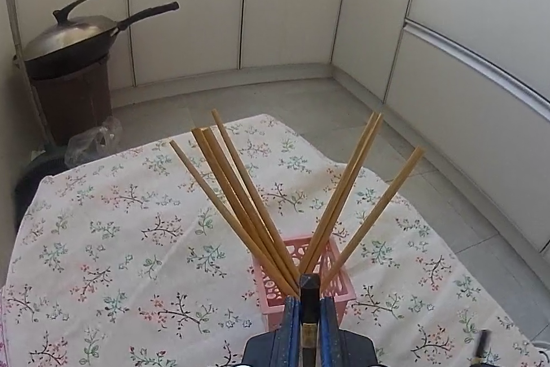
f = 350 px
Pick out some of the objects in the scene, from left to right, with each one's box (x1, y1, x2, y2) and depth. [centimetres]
brown bin: [30, 55, 112, 146]; 76.3 cm
clear plastic bag: [65, 116, 122, 168]; 68.9 cm
wooden chopstick: [201, 128, 299, 295]; 29.2 cm
pink plastic basket: [253, 235, 357, 331]; 29.3 cm
wooden chopstick: [308, 113, 382, 270]; 29.6 cm

